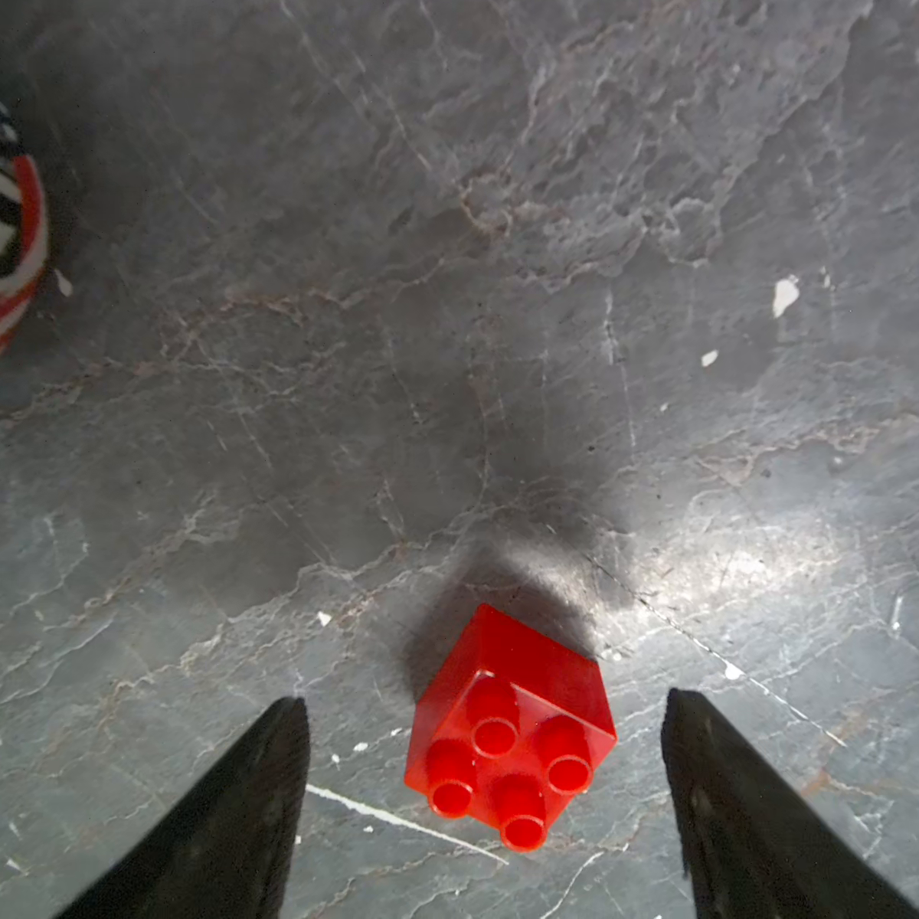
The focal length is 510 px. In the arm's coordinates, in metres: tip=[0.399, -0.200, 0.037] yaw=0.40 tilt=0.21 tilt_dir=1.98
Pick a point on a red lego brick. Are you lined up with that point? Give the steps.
Red lego brick: pixel (511, 729)
Going straight down, the gripper lands at: (487, 730)
Gap right in the picture: about 0.005 m
Gap up in the picture: about 0.001 m
Picture right, in the arm's axes = (cos(yaw), sin(yaw)) = (cos(0.40), sin(0.40)) = (0.921, 0.389)
Picture up, in the arm's axes = (-sin(yaw), cos(yaw)) = (-0.389, 0.921)
Move = gap right * picture right + gap up * picture up = 0.005 * (0.921, 0.389) + 0.001 * (-0.389, 0.921) = (0.004, 0.003) m
Goal = tip + move = (0.399, -0.200) + (0.004, 0.003) = (0.403, -0.197) m
Length of the move = sqrt(0.004^2 + 0.003^2) = 0.005 m
Lined up (within 0.02 m)? 0.005 < 0.02, so yes
